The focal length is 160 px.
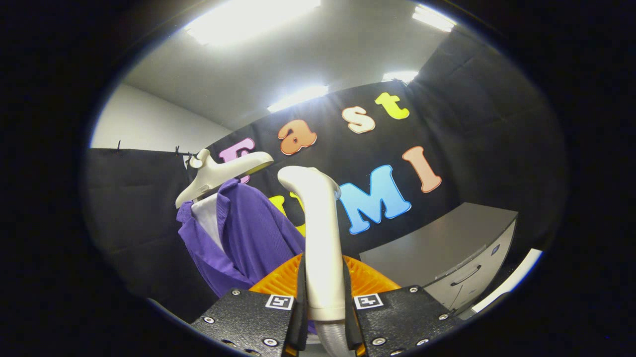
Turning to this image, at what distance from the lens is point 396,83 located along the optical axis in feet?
2.96

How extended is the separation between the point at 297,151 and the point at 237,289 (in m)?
0.90

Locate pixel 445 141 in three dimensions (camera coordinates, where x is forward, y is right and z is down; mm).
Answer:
(740, 733, -299)

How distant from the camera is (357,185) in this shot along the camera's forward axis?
834mm

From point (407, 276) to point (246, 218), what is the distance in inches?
17.01

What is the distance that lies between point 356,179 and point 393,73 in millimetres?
3361

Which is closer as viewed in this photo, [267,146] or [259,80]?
[267,146]

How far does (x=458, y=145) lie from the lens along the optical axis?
0.67 m

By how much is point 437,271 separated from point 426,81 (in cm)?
118.0

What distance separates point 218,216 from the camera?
1.011 feet

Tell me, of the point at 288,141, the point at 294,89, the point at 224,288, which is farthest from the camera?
the point at 294,89

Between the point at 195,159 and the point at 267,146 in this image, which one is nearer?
the point at 195,159

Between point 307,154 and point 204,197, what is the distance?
2.068 feet

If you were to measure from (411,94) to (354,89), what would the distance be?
16.45 inches

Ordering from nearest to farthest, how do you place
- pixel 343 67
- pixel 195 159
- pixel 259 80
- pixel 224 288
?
1. pixel 224 288
2. pixel 195 159
3. pixel 259 80
4. pixel 343 67

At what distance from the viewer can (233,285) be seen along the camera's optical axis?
11.43 inches

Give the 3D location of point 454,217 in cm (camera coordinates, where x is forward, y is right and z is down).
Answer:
(46.1, 50.5, 14.3)

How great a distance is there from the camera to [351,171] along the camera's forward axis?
0.85 m

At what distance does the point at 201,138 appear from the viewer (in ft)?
6.22

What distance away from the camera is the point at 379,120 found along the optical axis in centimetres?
87.7

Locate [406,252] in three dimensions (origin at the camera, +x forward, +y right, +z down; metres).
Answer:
(0.432, 0.268, 0.248)

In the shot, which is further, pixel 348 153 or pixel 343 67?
pixel 343 67

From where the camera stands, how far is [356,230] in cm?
79.5
